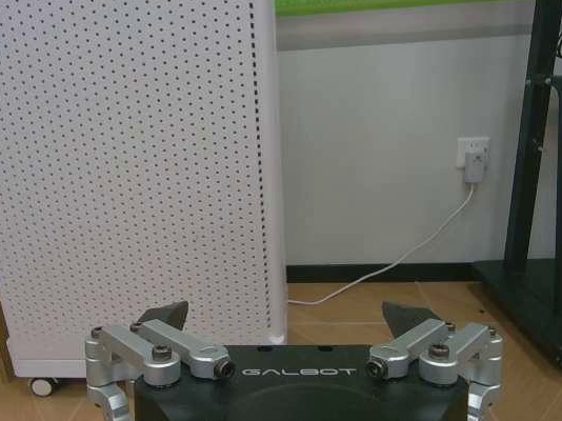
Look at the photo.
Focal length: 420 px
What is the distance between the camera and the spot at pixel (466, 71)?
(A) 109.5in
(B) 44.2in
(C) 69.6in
B

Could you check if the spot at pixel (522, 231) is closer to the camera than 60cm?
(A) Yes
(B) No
B

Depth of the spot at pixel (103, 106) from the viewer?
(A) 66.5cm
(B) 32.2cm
A

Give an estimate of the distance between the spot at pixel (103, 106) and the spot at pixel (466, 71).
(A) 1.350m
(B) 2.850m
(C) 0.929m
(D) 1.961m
C

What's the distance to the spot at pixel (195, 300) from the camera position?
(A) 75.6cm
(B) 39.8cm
A

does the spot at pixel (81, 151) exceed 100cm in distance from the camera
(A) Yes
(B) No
B

